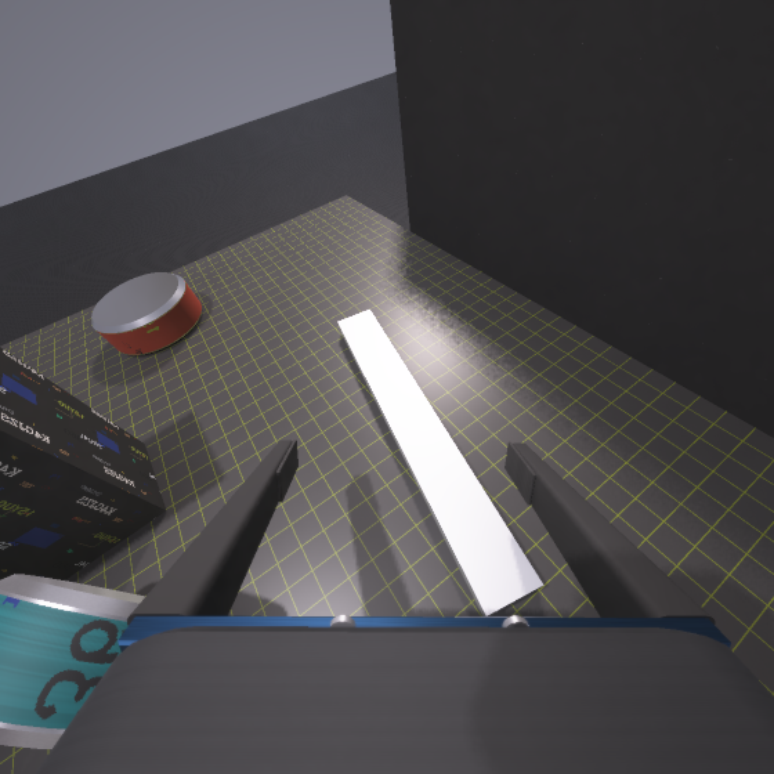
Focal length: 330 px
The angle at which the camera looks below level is 51°.
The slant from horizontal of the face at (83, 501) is 90°.
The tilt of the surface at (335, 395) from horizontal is 0°.
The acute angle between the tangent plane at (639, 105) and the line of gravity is 0°.
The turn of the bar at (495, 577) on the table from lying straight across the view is 67°.
